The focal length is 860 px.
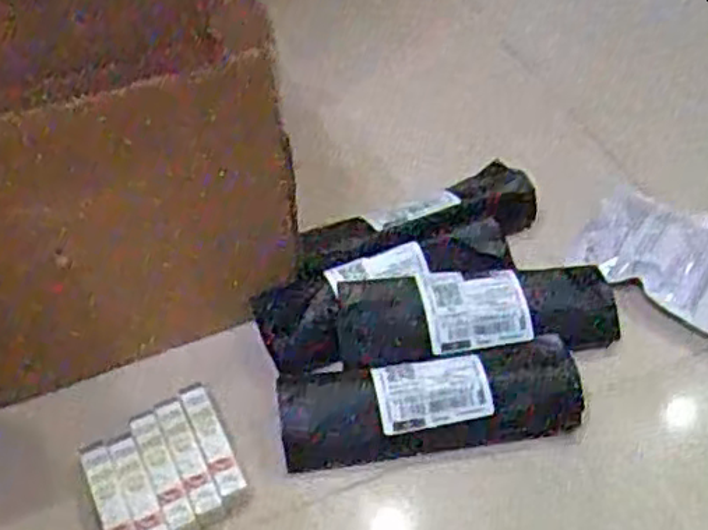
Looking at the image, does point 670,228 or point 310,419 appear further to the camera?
point 670,228

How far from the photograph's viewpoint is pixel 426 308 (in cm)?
60.9

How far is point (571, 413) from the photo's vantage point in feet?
1.93

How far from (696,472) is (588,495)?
7.5 centimetres

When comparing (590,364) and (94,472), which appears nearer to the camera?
(94,472)

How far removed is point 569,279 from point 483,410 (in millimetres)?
140

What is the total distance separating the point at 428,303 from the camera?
61.1cm

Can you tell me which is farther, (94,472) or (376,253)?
(376,253)

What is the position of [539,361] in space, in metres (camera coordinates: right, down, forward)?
(0.130, 0.068, 0.597)

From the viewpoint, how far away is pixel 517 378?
595 millimetres

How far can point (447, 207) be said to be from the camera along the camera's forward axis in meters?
0.67

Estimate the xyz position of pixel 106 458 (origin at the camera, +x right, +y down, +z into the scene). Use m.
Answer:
(-0.160, 0.126, 0.563)

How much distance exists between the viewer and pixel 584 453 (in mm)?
576

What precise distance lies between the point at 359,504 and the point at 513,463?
0.11 m

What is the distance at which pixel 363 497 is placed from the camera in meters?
0.56

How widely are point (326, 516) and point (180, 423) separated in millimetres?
117

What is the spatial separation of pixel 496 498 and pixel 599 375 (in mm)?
125

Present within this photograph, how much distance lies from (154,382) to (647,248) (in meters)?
0.39

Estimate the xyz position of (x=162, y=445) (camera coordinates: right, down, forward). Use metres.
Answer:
(-0.125, 0.119, 0.568)

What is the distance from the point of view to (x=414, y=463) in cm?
57.5

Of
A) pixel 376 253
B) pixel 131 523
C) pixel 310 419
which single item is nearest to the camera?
pixel 131 523

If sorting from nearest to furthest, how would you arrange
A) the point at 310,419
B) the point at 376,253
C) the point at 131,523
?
the point at 131,523
the point at 310,419
the point at 376,253

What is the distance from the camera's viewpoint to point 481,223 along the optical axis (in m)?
0.69
